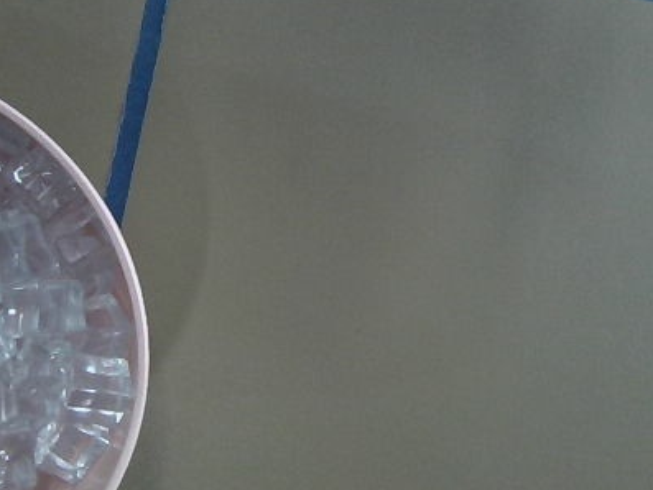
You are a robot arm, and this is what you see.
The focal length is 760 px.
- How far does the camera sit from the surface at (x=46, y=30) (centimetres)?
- The camera is 34.2 centimetres from the surface at (x=46, y=30).
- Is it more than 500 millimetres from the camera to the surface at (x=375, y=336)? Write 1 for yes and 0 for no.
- 0
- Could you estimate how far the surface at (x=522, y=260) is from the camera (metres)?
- 0.362 metres.
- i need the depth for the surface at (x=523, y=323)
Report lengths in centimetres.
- Somewhere near 36.4 centimetres.
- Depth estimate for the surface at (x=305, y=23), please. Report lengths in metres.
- It's about 0.348 metres away.
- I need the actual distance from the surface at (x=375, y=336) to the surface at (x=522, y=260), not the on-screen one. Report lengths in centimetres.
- roughly 7.8 centimetres
